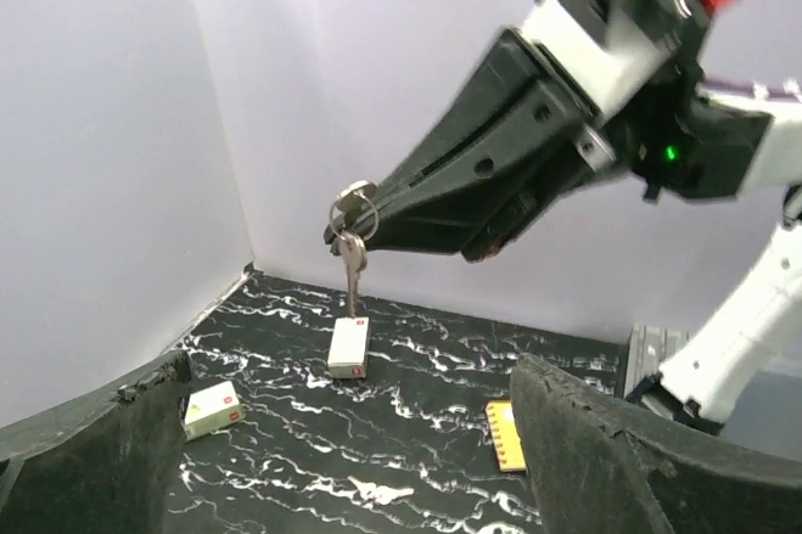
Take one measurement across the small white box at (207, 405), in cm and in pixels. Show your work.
Physical span ~ 5.9 cm
Endpoints: (202, 391), (216, 428)
Apparent span = sqrt((216 - 202)**2 + (428 - 391)**2) = 40 px
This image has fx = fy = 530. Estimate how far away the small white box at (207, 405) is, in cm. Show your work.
Depth = focal length * physical span / apparent span = 530 * 5.9 / 40 = 78.2 cm
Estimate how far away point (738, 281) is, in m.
0.72
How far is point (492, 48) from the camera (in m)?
0.24
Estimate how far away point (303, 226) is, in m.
1.02
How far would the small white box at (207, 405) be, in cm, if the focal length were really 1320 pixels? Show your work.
Depth = focal length * physical span / apparent span = 1320 * 5.9 / 40 = 194.7 cm
